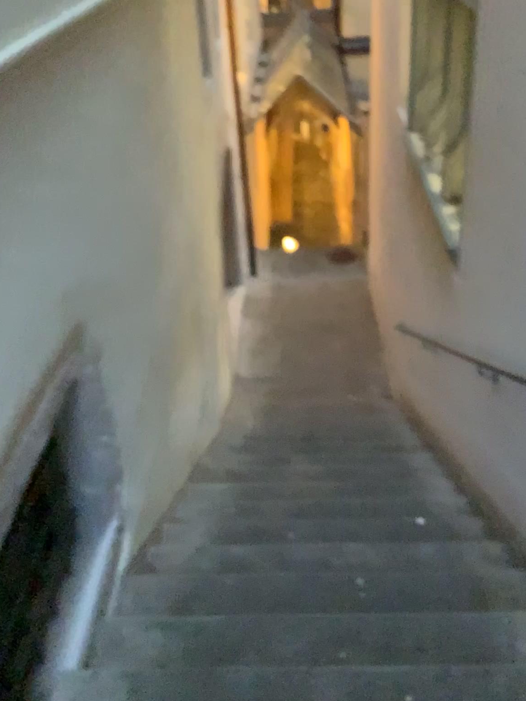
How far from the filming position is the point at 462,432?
4282mm

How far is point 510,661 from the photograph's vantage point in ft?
7.52

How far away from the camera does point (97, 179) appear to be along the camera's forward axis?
2.65 meters

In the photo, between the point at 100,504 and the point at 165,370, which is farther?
the point at 165,370

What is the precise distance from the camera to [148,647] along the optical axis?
8.16 ft

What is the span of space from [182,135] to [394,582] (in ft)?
9.42

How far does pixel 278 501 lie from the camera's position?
13.5ft

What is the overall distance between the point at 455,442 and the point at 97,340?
8.57 feet

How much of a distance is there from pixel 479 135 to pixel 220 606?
2418 mm

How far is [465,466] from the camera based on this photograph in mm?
4167

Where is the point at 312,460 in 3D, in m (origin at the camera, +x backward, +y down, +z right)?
(-4.99, 0.74, 0.33)

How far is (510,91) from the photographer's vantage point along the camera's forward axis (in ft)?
9.64

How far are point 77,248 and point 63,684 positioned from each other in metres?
1.36

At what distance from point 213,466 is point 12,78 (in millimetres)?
3467

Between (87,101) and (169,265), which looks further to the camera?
(169,265)

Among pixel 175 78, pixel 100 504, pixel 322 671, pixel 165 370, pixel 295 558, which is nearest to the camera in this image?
pixel 322 671

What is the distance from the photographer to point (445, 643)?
2406 millimetres

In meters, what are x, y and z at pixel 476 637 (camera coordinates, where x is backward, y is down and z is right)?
(-2.44, 0.93, 0.70)

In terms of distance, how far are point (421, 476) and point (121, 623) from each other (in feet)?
7.49

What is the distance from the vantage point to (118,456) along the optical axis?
9.42 ft

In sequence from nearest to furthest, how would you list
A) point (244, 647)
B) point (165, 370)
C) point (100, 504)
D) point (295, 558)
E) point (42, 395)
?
point (42, 395) → point (244, 647) → point (100, 504) → point (295, 558) → point (165, 370)

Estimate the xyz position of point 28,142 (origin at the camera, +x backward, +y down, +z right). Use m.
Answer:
(-2.01, -0.57, -0.64)

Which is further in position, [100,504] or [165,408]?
[165,408]
